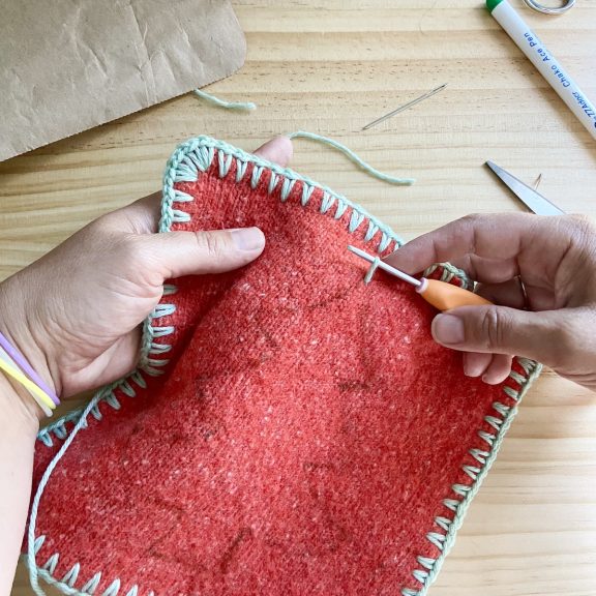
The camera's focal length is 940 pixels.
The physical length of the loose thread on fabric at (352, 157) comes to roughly 6.9 centimeters.
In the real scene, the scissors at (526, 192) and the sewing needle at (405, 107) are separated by 8.0 centimeters, point to point.
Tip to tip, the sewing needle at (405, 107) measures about 5.2 centimeters.
